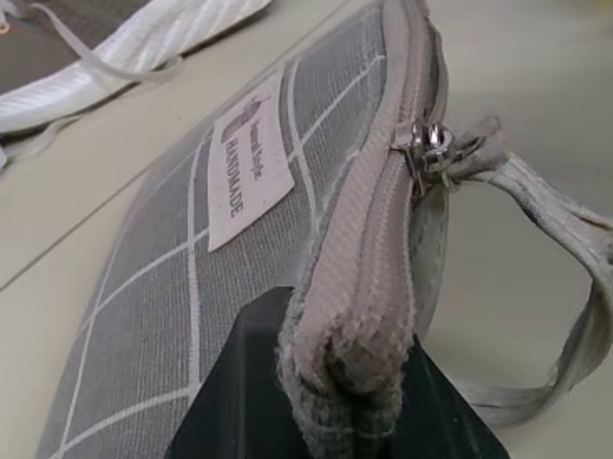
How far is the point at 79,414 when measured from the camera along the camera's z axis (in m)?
0.13

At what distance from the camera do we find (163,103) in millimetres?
368

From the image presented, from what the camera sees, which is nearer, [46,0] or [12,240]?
[12,240]

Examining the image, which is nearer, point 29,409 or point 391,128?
point 391,128

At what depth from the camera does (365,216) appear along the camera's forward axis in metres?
0.07

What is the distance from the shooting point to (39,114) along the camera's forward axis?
0.37m

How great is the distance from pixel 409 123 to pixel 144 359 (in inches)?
2.64

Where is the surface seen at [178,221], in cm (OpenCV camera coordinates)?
(-3.0, -0.2, 15.5)

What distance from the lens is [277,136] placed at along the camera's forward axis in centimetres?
14.6

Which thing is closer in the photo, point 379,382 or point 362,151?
point 379,382

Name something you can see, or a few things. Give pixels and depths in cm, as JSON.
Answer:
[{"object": "white label", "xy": [252, 166], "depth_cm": 14.6}]

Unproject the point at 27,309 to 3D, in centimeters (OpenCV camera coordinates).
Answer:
(-9.7, 2.8, 22.3)

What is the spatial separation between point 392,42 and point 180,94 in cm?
26.7

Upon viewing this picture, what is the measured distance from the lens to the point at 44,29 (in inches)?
14.83

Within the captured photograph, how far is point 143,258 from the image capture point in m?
0.16

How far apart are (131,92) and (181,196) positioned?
0.853ft

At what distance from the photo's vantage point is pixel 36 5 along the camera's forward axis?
37.4cm
